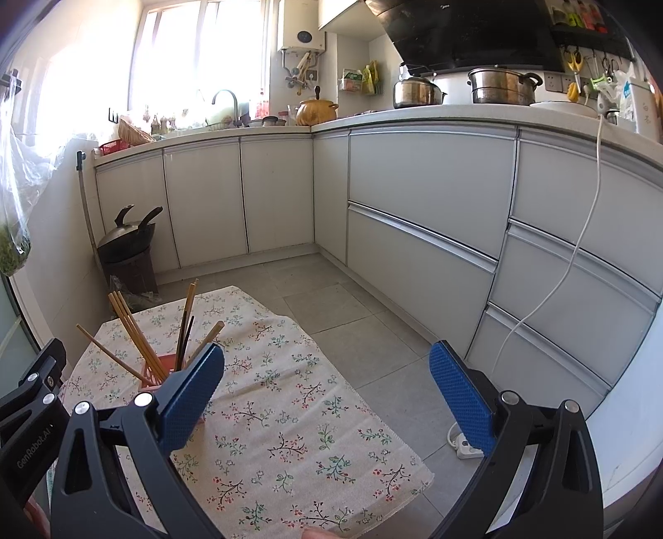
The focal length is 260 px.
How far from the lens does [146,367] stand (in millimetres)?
304

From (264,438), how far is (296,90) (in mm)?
2046

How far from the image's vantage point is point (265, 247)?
4.717 ft

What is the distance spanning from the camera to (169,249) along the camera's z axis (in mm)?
1174

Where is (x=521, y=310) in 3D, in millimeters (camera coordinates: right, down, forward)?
(460, 86, 471)

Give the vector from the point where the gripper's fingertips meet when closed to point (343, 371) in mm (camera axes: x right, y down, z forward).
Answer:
(51, 272, 644)

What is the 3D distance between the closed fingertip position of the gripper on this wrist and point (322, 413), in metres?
0.29

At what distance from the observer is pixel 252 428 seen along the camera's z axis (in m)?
0.33

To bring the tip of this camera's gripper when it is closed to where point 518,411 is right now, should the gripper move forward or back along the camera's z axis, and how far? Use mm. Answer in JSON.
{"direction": "back", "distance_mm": 73}

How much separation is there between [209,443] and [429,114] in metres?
0.87

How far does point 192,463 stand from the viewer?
0.836 ft

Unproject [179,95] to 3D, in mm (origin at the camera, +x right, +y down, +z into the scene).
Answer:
(-1043, -1264, 1243)

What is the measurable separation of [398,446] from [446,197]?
0.61m

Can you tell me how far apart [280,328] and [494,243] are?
21.47 inches

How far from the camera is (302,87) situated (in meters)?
1.55

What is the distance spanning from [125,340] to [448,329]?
906 millimetres

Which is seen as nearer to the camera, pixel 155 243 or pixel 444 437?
pixel 444 437

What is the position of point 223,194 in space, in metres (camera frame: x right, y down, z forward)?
(-0.534, -0.413, 1.200)

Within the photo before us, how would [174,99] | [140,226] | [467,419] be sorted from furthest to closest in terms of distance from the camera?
1. [174,99]
2. [140,226]
3. [467,419]

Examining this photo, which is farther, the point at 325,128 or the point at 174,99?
the point at 174,99

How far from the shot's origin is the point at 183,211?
1134 millimetres

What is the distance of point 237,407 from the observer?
1.189 ft

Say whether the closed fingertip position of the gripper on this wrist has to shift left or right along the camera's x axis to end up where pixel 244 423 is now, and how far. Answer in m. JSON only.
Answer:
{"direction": "left", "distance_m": 0.130}

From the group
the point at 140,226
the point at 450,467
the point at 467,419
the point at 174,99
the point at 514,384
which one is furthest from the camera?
the point at 174,99

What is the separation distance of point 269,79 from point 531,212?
1855 mm

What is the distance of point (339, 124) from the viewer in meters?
0.97
